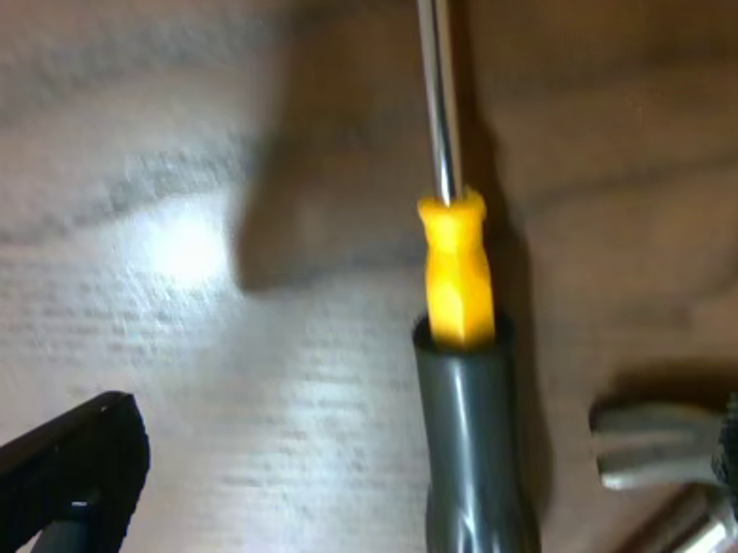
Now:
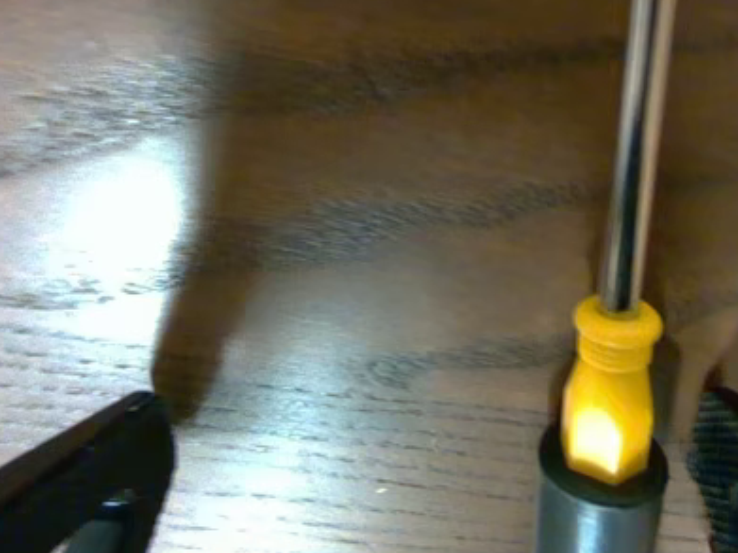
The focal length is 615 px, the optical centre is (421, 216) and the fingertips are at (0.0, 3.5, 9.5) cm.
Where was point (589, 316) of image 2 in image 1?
[428, 209]
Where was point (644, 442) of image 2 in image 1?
[487, 309]
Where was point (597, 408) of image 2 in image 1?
[444, 284]
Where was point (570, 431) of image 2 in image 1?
[431, 309]
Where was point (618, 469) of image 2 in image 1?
[464, 331]
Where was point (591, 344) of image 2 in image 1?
[432, 231]
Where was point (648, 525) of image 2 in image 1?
[501, 377]
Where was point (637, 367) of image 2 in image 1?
[469, 243]
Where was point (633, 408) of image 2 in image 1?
[465, 274]
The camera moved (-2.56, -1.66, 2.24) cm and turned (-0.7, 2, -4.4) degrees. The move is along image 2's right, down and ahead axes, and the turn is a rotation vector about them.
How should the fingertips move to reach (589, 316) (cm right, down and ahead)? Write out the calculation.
Same point in image 1: (428, 209)
Lens distortion: small
With the camera's turn undone = (428, 209) rotated by (0.7, -2, 4.4) degrees = (407, 201)
Disparity in x = 407 - 589 = -182 px
Pixels from centre = 407 - 421 = -14 px
Depth = (focal length * move right - pixels from centre * move ahead) / disparity = (615 * (-2.56) - (-14) * 2.24) / (-182) = (-1574.4 - (-31.36)) / (-182) = -1543.04 / (-182) = 8.5 cm
Right of the camera = (x - centre x) * depth / focal length = (589 - 421) * 8.5 / 615 = 2.3 cm
Down from the camera = (y - centre y) * depth / focal length = (316 - 216) * 8.5 / 615 = 1.4 cm
From the fingertips = (right, down, depth) - fingertips = (2.3, 1.4, 8.5) - (0.0, 3.5, 9.5) = (2.3, -2.1, -1.0) cm
Between the fingers? no
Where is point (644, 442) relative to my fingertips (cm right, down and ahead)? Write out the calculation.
Same point in image 1: (487, 309)
Lens distortion: small
With the camera's turn undone = (487, 309) rotated by (0.7, -2, 4.4) degrees = (458, 305)
Disparity in x = 458 - 644 = -186 px
Pixels from centre = 458 - 421 = 37 px
Depth = (focal length * move right - pixels from centre * move ahead) / disparity = (615 * (-2.56) - 37 * 2.24) / (-186) = (-1574.4 - 82.88) / (-186) = -1657.28 / (-186) = 8.9 cm
Right of the camera = (x - centre x) * depth / focal length = (644 - 421) * 8.9 / 615 = 3.2 cm
Down from the camera = (y - centre y) * depth / focal length = (442 - 216) * 8.9 / 615 = 3.3 cm
From the fingertips = (right, down, depth) - fingertips = (3.2, 3.3, 8.9) - (0.0, 3.5, 9.5) = (3.2, -0.2, -0.6) cm
Between the fingers? maybe
